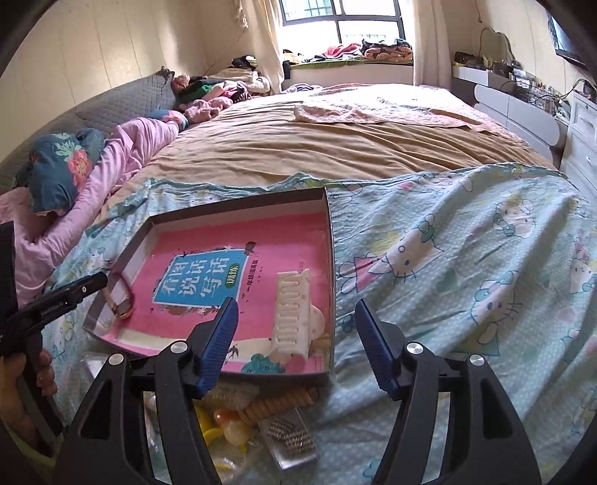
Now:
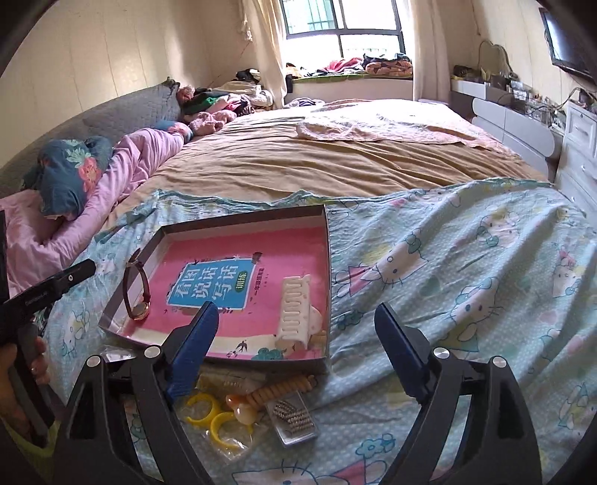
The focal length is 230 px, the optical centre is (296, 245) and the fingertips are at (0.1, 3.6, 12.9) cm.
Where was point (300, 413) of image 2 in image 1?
[299, 434]
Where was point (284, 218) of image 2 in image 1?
[281, 203]
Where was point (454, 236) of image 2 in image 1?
[470, 224]
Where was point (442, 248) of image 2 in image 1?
[458, 237]
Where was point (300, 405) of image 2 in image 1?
[300, 424]
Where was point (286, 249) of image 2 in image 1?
[283, 238]
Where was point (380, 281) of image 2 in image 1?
[390, 274]
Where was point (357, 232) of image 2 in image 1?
[362, 218]
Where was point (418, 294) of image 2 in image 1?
[434, 289]
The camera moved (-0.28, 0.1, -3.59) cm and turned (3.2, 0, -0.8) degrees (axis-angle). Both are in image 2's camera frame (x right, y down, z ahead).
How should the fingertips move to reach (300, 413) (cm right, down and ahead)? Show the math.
Match in image 1: (299, 434)
Lens distortion: too large to triangulate
Estimated depth ≈ 14.3 cm
Right of the camera ≈ 0.3 cm
Down from the camera ≈ 13.1 cm
Offset = (right, down, depth) - fingertips = (0.3, 13.1, 14.3) - (0.1, 3.6, 12.9) = (0.2, 9.5, 1.4) cm
If I closed now, would that point be between the fingertips? no
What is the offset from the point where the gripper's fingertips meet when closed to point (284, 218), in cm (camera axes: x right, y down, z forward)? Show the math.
Match in image 1: (281, 203)
Lens distortion: small
Without the rotation = (281, 203) rotated by (-3.2, 0, 0.8) degrees = (282, 216)
Parallax in x = 282 - 284 = -2 px, too small to triangulate
Estimated depth ≈ 34.6 cm
Right of the camera = (x - centre x) * depth / focal length = (284 - 296) * 34.6 / 230 = -1.8 cm
Down from the camera = (y - centre y) * depth / focal length = (218 - 245) * 34.6 / 230 = -4.1 cm
Offset = (right, down, depth) - fingertips = (-1.8, -4.1, 34.6) - (0.1, 3.6, 12.9) = (-1.9, -7.7, 21.7) cm
If I closed now, would that point be between the fingertips? no
